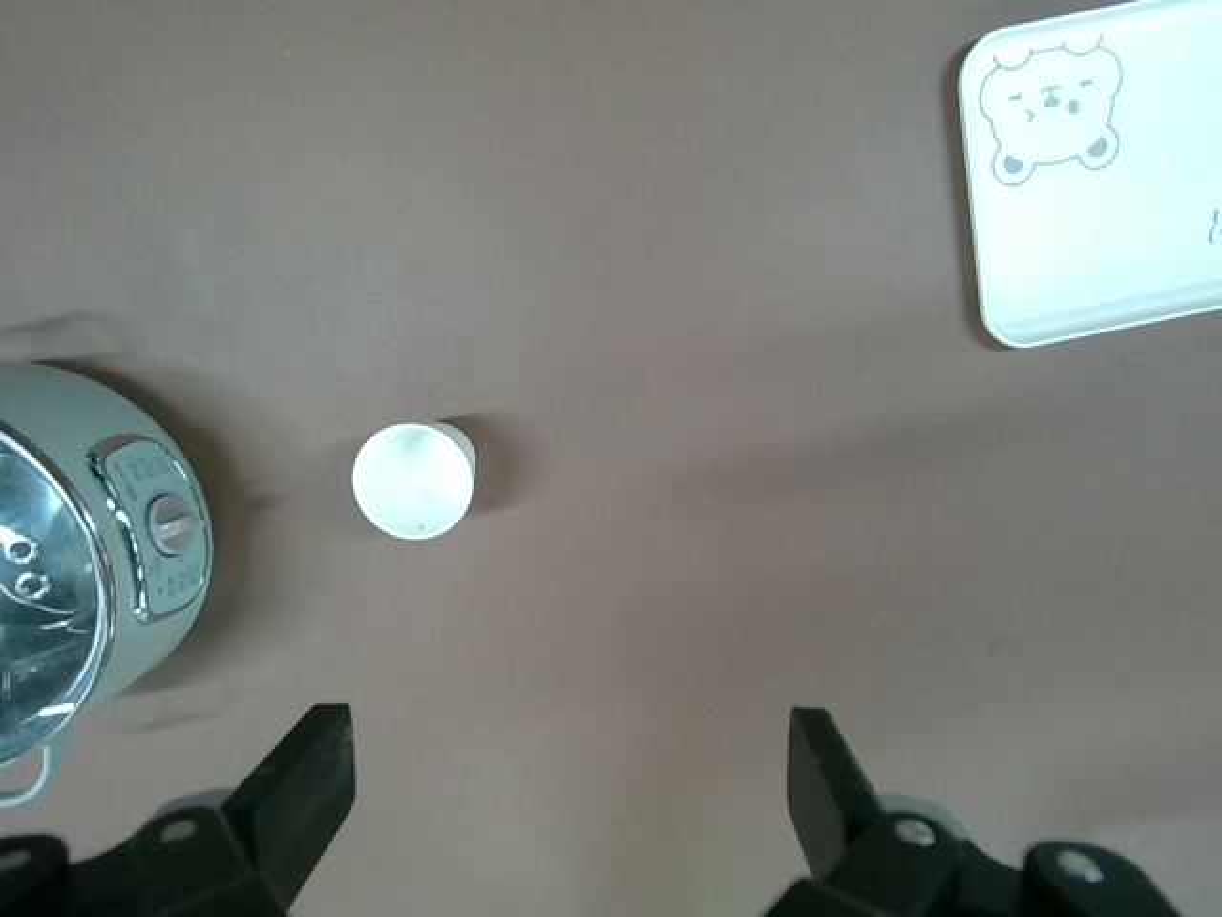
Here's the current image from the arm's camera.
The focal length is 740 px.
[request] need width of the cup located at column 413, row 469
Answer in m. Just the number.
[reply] 0.078
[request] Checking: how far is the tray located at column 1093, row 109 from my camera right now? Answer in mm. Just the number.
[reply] 524
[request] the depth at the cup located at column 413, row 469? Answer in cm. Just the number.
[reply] 47.9
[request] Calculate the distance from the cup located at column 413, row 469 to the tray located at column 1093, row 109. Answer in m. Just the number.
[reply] 0.539
